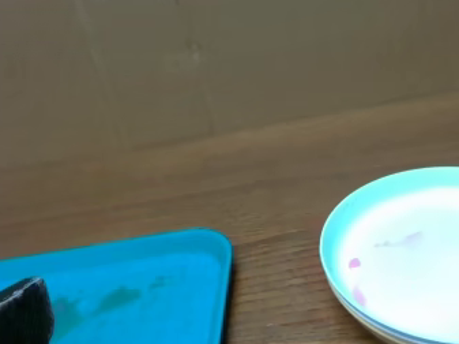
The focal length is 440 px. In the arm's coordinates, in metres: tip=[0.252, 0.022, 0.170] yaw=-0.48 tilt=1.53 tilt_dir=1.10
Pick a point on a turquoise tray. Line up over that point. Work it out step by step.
Turquoise tray: at (138, 290)
Where the gripper would land: below the picture
Offset right in the picture: about -0.151 m
Offset up in the picture: about 0.211 m
Picture right, in the arm's axes = (cos(yaw), sin(yaw)) = (cos(-0.48), sin(-0.48)) = (0.887, -0.462)
Picture up, in the arm's axes = (-sin(yaw), cos(yaw)) = (0.462, 0.887)
Move = offset right * picture right + offset up * picture up = -0.151 * (0.887, -0.462) + 0.211 * (0.462, 0.887) = (-0.036, 0.257) m
New position = tip + move = (0.252, 0.022) + (-0.036, 0.257) = (0.216, 0.279) m
Distance to move = sqrt((-0.036)^2 + 0.257^2) = 0.260 m
Lined up already (within 0.02 m)? 0.260 >= 0.02, so no
